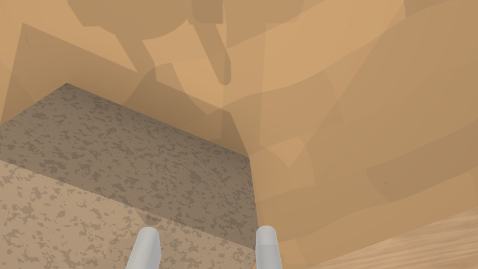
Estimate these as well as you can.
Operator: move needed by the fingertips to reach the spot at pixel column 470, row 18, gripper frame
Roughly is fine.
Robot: Right 6 inches; up 3 inches; forward 4 inches
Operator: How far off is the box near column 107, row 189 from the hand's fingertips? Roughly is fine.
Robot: About 2 inches
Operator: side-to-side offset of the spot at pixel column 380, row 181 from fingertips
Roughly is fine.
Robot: Right 5 inches
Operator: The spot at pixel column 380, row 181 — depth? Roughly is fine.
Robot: About 10 inches
